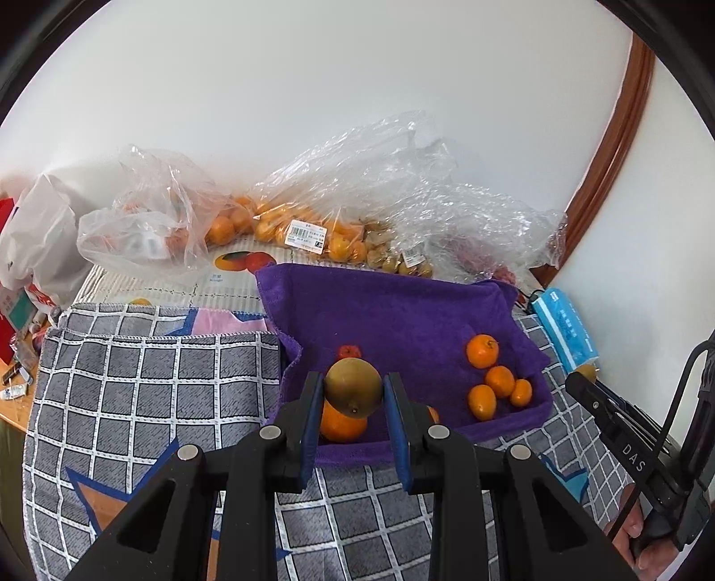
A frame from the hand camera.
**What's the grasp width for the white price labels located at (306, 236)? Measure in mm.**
39

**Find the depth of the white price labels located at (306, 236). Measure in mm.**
366

